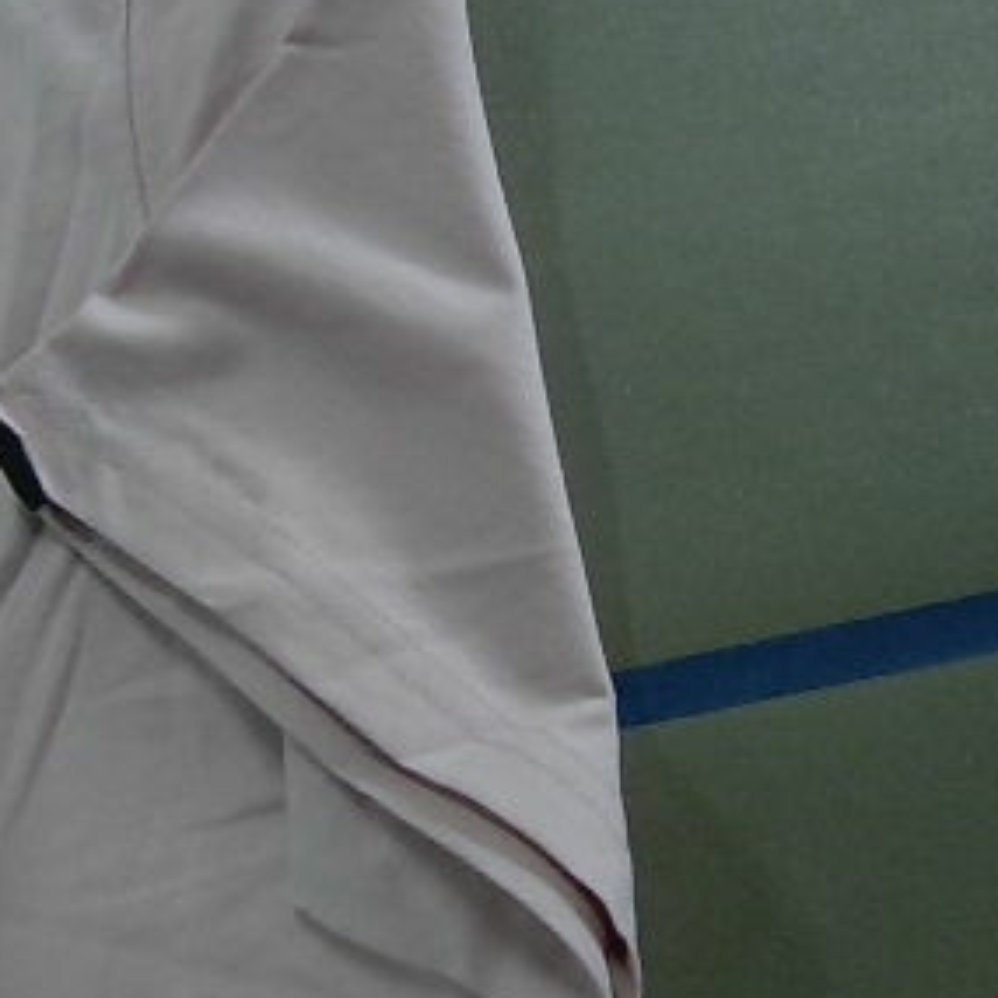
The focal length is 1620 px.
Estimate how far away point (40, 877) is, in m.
0.296
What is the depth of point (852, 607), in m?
0.276
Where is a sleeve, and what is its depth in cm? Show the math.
Position in the image: (285, 425)
Opposite edges: (4, 461), (536, 357)
Apparent span = √((536 - 4)² + (461 - 357)²) = 542 px
Physical span ≈ 10.1 cm
Depth = focal length · physical span / apparent span = 1620 · 10.1 / 542 = 30.2 cm
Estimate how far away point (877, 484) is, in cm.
28.0
